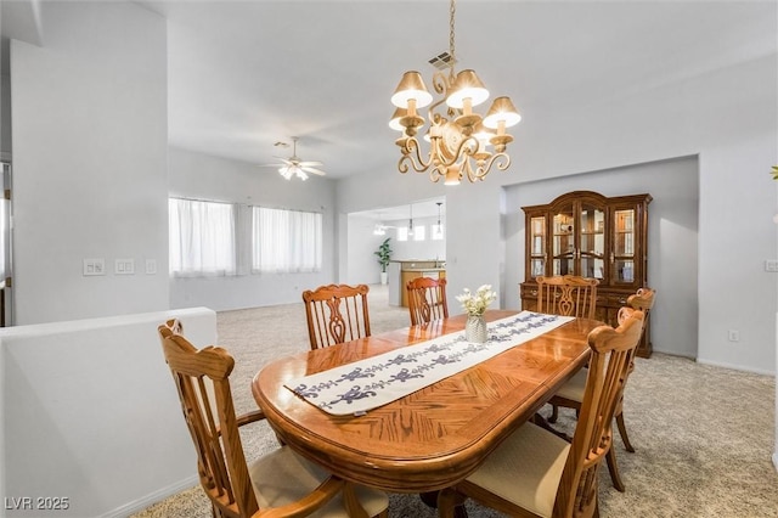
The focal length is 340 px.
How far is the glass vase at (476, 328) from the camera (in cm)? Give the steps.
Edges: (475, 313), (476, 343)
Physical span ≈ 15.3 cm
Apparent span = √((476 - 475)² + (343 - 313)²) = 30 px
Depth = focal length · physical span / apparent span = 340 · 15.3 / 30 = 173.4 cm
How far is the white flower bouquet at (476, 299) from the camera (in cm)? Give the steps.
Edges: (455, 297), (496, 297)
Physical span ≈ 21.2 cm
Apparent span = 496 - 455 = 41 px
Depth = focal length · physical span / apparent span = 340 · 21.2 / 41 = 175.8 cm
